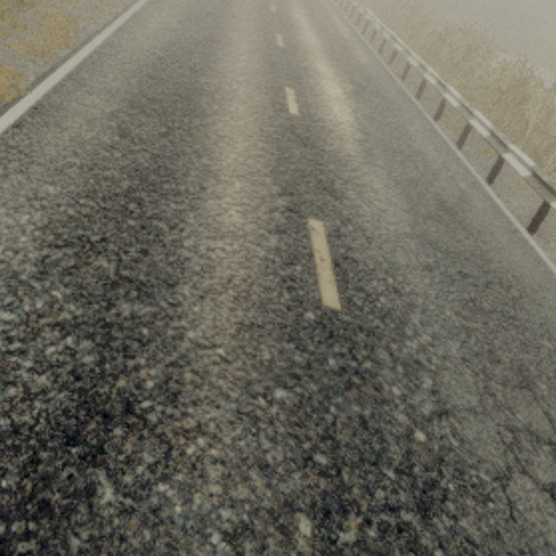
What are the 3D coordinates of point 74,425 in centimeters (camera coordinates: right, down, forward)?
(-117, 82, 362)

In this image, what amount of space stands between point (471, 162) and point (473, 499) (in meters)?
9.90

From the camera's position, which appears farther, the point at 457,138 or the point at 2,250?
the point at 457,138

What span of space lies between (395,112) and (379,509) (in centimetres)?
1125

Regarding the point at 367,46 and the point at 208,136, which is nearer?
the point at 208,136

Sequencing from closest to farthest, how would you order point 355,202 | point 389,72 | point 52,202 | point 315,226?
1. point 52,202
2. point 315,226
3. point 355,202
4. point 389,72

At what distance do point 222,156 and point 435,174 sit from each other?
4.33 m

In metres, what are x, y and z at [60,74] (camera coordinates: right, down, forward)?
(-3.13, -2.94, 8.76)

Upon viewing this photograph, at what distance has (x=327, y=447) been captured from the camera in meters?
4.19

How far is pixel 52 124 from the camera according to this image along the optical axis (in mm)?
7146

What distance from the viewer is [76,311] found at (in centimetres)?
445

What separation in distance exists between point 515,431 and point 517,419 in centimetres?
18

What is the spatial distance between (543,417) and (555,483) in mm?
794

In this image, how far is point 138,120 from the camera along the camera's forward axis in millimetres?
8073

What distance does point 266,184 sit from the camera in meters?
7.60

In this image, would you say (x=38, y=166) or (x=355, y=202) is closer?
(x=38, y=166)

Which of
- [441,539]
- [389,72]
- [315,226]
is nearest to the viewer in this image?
[441,539]

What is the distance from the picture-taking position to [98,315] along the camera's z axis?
14.7 feet

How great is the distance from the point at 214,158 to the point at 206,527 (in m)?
5.21

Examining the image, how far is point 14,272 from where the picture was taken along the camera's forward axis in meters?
4.61

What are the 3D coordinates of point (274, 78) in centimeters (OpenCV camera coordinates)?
(-11, -400, 1242)

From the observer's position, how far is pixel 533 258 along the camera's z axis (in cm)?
899

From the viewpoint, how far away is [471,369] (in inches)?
224
